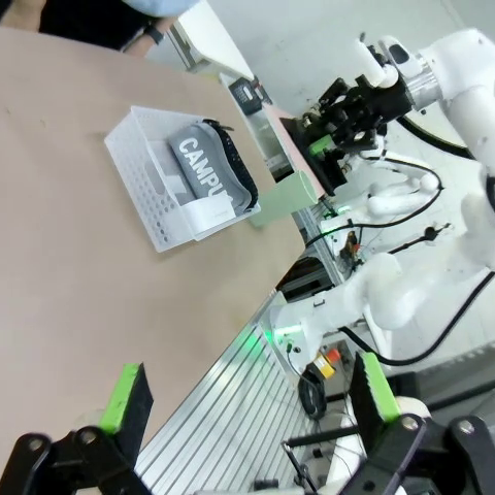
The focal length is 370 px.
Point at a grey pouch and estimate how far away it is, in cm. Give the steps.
Pixel: (213, 167)
Endpoints: (189, 182), (240, 158)
Size in the image = sqrt((240 - 189)^2 + (182 - 158)^2) = 56 px
Real size: about 10.6 cm
Depth = focal length * real size / size in the image = 370 * 10.6 / 56 = 70.0 cm
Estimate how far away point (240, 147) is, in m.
1.015
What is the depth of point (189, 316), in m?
0.548
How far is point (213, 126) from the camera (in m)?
0.659
